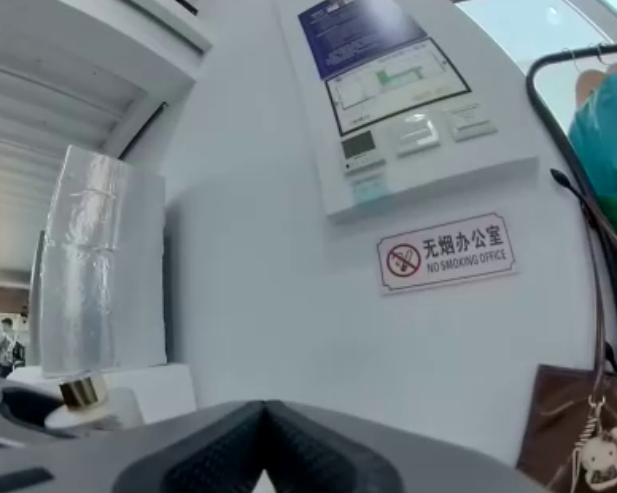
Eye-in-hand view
- Is the spot at pixel (240,250) less than 40 cm away from where the picture was taken? Reply YES or NO.
= NO
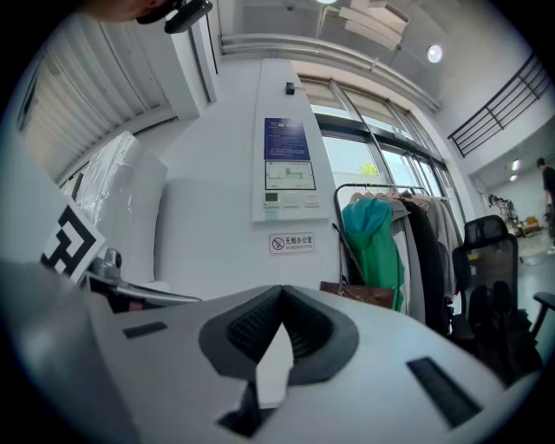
- Is the spot at pixel (315,105) less than 91 cm away from where the picture was taken? Reply YES or NO.
= NO
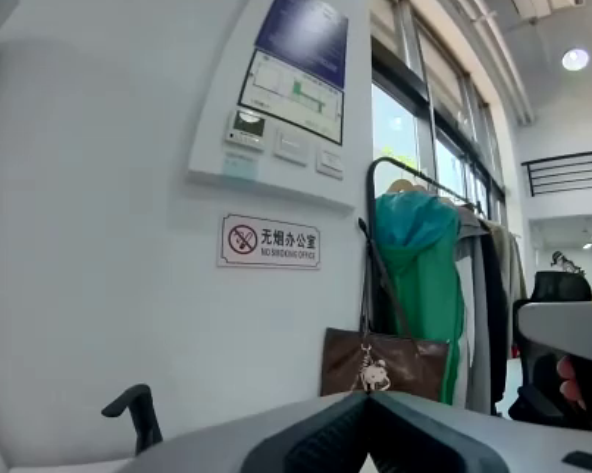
- Is the spot at pixel (282,268) less than 30 cm away from where the picture was taken? Reply YES or NO.
= NO
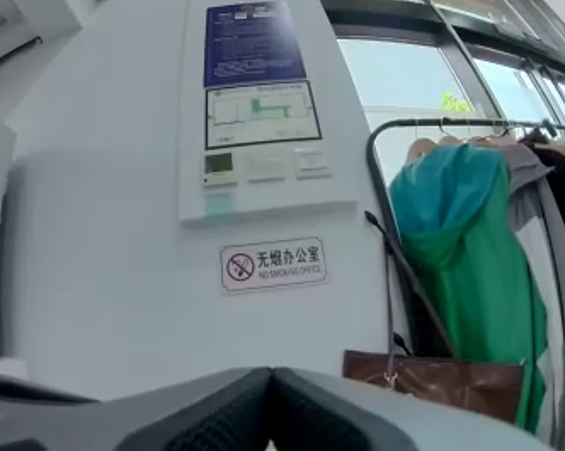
- Is the spot at pixel (109,344) less than 25 cm away from where the picture was taken? Reply YES or NO.
= NO
